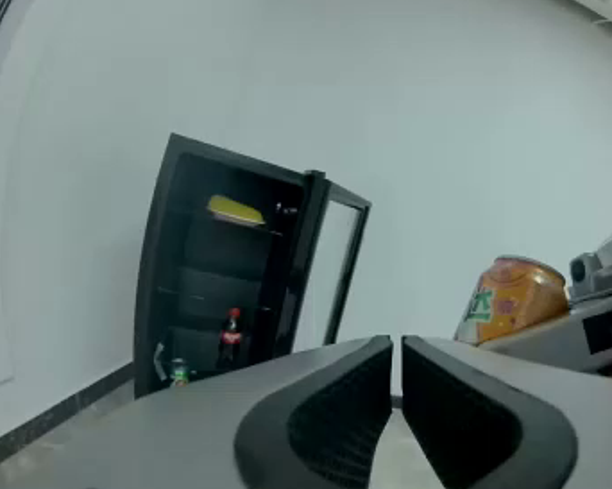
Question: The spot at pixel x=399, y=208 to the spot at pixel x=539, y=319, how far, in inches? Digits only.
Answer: 43.9

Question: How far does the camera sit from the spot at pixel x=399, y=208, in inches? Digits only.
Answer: 46.4

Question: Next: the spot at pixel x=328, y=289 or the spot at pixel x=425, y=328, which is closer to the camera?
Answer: spot at pixel x=328, y=289

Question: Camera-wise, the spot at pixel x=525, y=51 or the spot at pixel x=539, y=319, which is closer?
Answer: spot at pixel x=539, y=319

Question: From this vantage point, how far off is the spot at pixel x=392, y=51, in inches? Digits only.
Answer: 43.4

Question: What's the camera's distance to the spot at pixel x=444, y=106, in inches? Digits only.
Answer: 42.1

